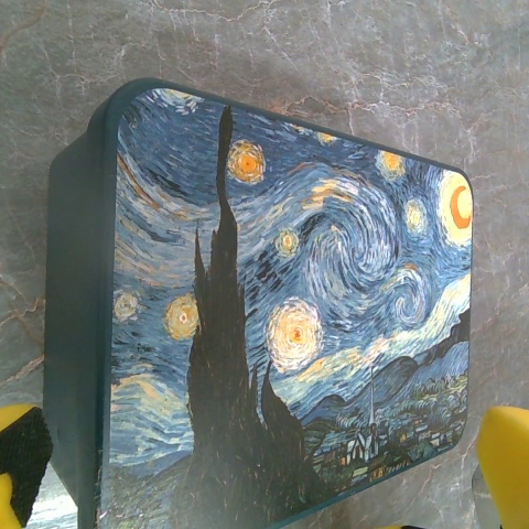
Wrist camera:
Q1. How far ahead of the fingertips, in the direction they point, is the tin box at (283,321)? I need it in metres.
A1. 0.044

